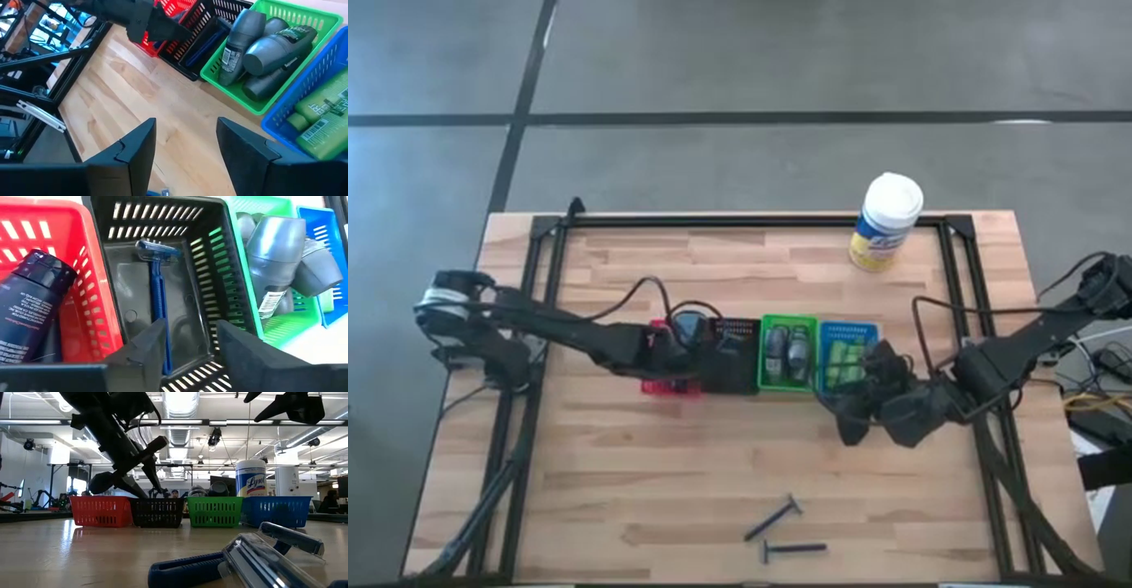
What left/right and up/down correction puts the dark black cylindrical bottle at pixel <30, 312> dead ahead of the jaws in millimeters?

left by 88 millimetres and up by 15 millimetres

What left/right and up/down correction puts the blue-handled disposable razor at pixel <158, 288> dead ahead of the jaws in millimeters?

left by 26 millimetres and up by 6 millimetres

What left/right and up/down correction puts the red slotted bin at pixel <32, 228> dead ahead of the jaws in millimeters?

left by 87 millimetres and up by 57 millimetres

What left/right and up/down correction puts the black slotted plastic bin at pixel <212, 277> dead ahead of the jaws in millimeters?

right by 26 millimetres and up by 13 millimetres

